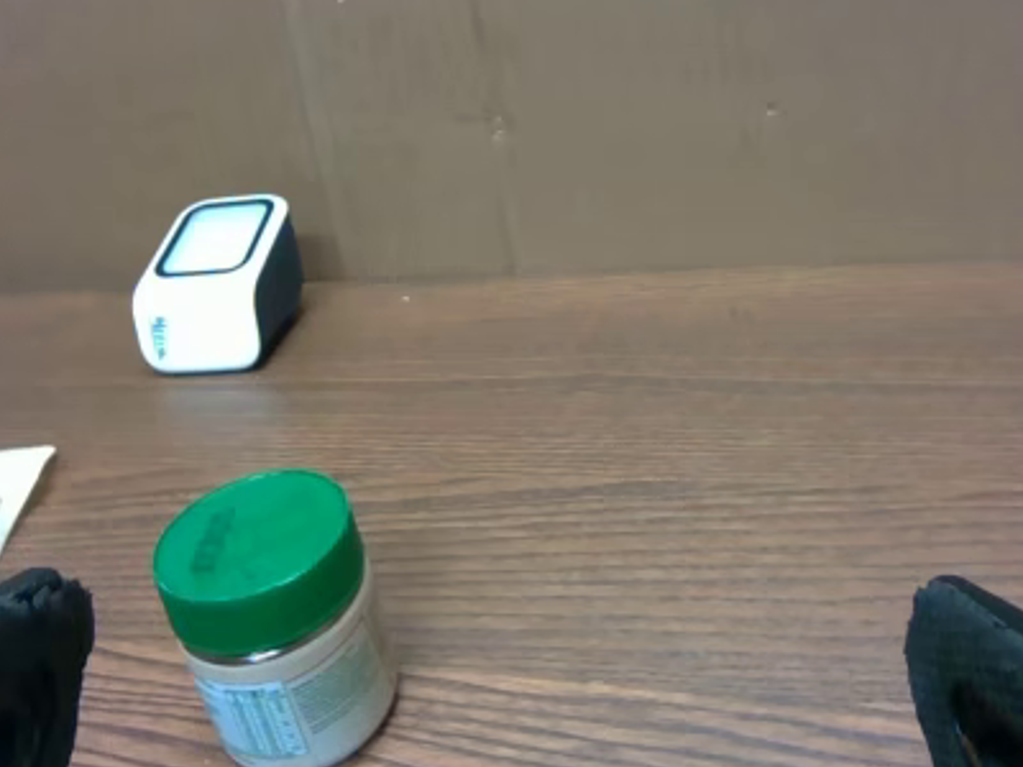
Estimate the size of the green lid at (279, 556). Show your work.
True size ≈ 6.2 cm
Edge pixels: (161, 598), (356, 529)
Size in pixels = √((356 − 161)² + (598 − 529)²) = 207 px
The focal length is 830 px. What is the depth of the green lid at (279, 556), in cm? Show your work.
Depth = focal length × true size / size in pixels = 830 × 6.2 / 207 = 24.9 cm
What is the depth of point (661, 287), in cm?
60.4
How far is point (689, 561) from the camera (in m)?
0.355
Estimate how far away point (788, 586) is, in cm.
33.5
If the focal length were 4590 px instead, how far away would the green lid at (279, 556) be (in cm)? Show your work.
Depth = focal length × true size / size in pixels = 4590 × 6.2 / 207 = 137.5 cm
